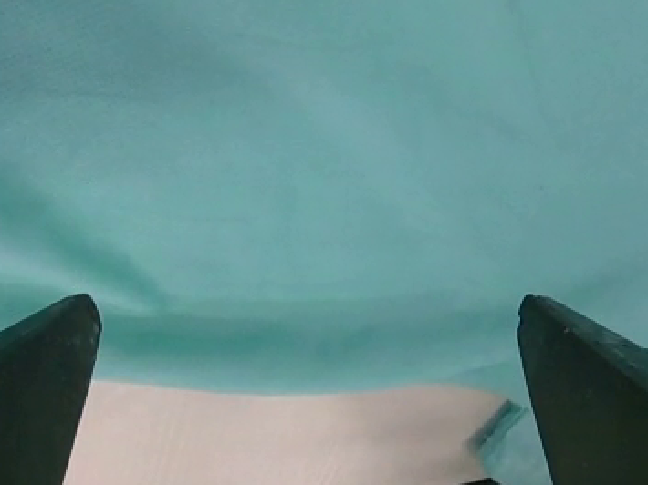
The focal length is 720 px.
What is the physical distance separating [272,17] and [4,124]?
0.248 ft

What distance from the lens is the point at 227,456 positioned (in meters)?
0.31

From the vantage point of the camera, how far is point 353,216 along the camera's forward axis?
25.4 cm

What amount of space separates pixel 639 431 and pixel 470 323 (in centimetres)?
23.7

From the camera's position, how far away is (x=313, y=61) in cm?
20.9

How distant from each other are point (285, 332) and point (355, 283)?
0.107ft

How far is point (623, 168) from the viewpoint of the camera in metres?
0.31

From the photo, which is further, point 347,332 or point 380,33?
point 347,332

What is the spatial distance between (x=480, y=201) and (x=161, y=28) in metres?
0.15

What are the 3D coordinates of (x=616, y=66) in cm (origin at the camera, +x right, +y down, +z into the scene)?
(11.1, -6.7, 27.2)

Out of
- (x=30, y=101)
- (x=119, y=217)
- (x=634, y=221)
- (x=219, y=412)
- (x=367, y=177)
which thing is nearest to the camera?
(x=30, y=101)

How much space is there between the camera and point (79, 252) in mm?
211

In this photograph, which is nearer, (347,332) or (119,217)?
(119,217)

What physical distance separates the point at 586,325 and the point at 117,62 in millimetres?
129

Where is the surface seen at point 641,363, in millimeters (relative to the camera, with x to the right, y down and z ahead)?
(46, 17, 103)

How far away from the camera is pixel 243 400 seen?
0.29 m

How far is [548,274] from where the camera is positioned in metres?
0.34

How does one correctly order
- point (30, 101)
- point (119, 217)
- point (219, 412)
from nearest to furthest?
point (30, 101) → point (119, 217) → point (219, 412)

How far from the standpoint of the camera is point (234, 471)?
1.044ft

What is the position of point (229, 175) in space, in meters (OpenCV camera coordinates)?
(-0.029, -0.020, 0.219)

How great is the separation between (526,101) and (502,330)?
130 mm

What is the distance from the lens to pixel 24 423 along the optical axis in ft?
0.37

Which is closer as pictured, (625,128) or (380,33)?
(380,33)
